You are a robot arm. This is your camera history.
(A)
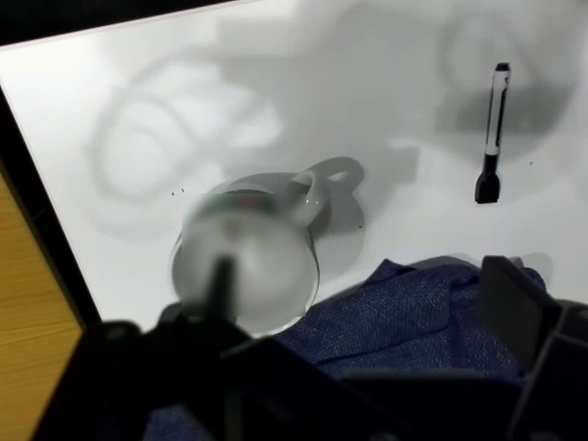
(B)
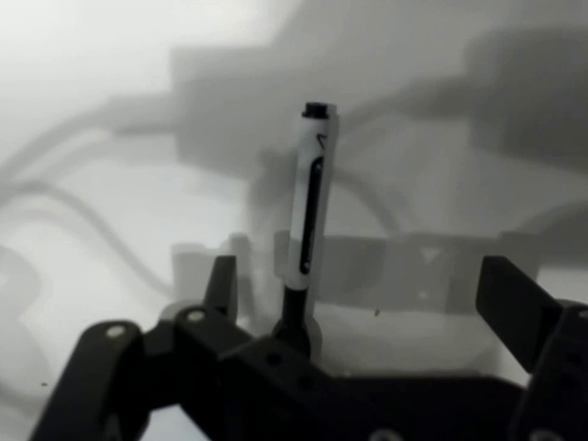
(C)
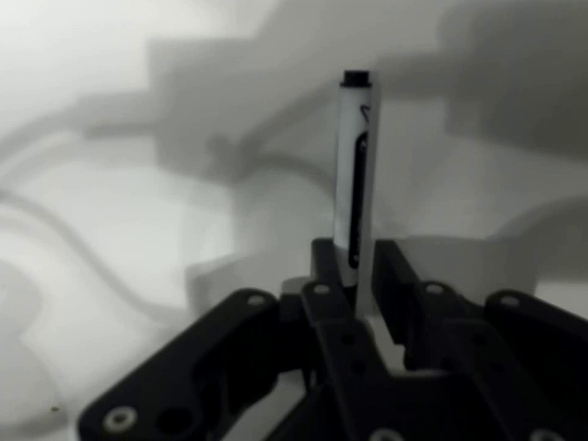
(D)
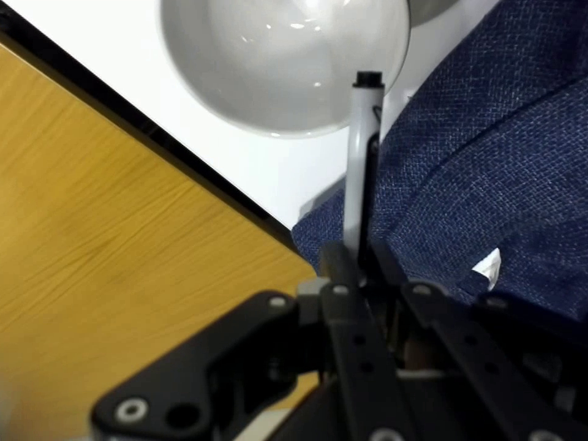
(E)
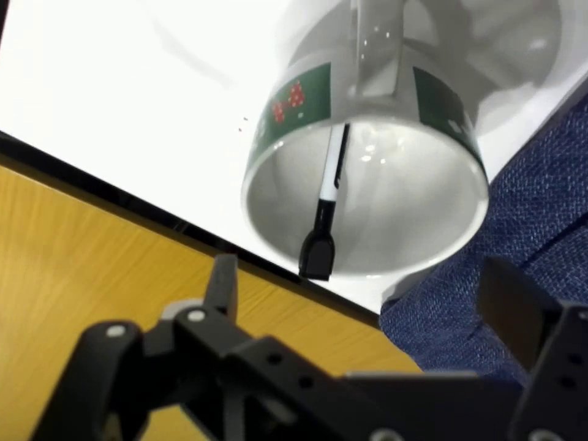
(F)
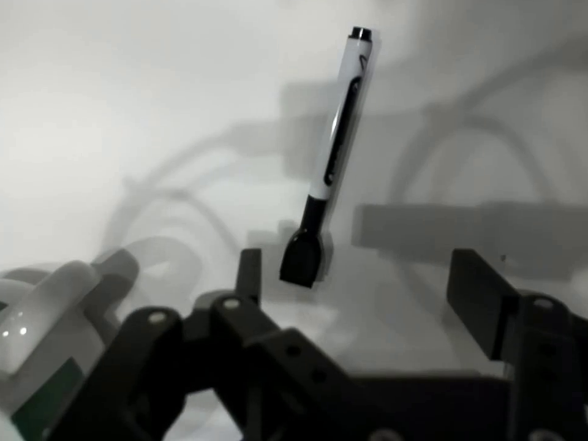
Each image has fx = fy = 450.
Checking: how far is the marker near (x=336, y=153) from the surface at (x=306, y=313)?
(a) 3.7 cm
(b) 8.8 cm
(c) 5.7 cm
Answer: (b)
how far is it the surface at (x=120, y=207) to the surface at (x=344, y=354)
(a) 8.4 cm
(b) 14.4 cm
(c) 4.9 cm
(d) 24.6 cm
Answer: (b)
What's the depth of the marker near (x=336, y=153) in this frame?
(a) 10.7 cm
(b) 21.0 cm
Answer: (b)
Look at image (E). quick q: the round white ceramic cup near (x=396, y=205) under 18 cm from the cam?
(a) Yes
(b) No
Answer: (b)
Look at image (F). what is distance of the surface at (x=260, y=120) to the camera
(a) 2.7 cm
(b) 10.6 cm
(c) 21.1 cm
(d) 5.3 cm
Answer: (c)
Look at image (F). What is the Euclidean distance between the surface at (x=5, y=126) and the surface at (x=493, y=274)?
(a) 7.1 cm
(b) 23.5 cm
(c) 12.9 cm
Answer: (b)
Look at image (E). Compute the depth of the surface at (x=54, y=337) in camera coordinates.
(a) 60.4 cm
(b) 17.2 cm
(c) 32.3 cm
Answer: (a)
